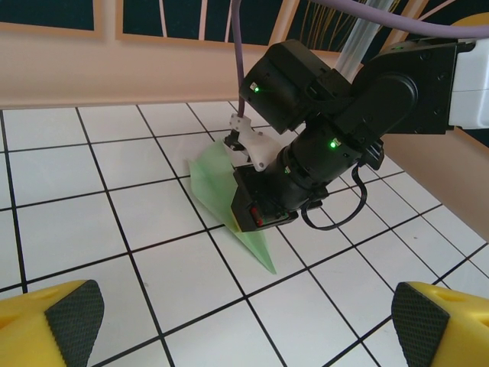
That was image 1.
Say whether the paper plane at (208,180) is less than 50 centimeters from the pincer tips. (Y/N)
Y.
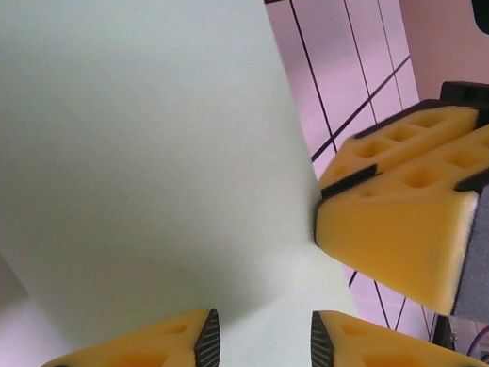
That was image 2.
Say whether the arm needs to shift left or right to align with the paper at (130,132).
Left.
